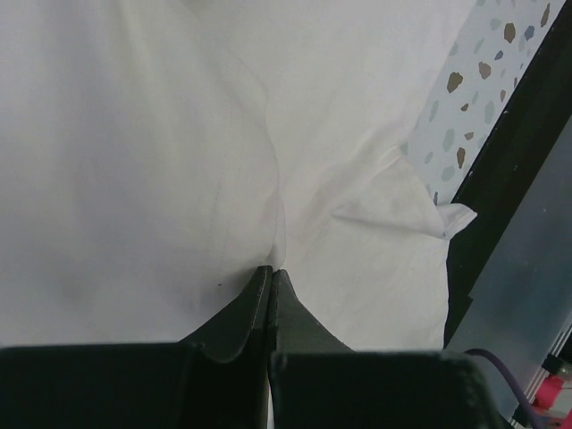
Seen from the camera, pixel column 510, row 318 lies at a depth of 19.1 inches.
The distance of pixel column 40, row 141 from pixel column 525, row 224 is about 18.8 inches.
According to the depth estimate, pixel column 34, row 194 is 5.2 inches from the camera.
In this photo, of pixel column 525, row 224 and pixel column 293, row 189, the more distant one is pixel column 525, row 224.
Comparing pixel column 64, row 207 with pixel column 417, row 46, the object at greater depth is pixel column 417, row 46.
